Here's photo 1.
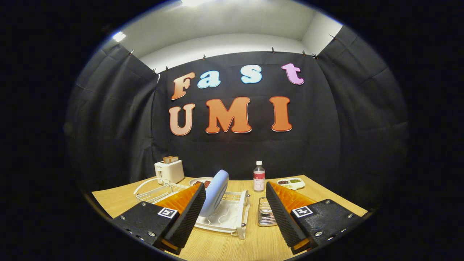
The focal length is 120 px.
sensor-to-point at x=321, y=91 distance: 80 centimetres
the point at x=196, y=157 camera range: 90 centimetres
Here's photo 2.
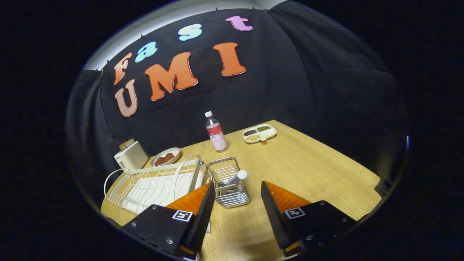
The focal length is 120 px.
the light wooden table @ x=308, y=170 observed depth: 26 centimetres
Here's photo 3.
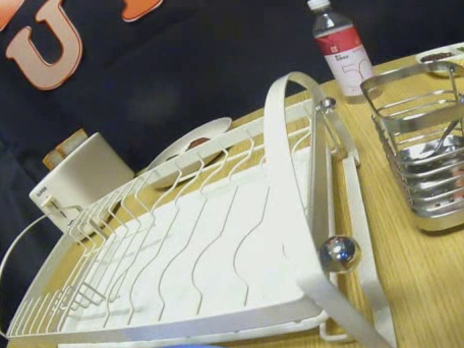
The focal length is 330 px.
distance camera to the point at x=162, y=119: 84 centimetres
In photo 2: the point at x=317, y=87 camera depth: 64 centimetres
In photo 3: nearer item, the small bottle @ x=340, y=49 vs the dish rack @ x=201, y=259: the dish rack
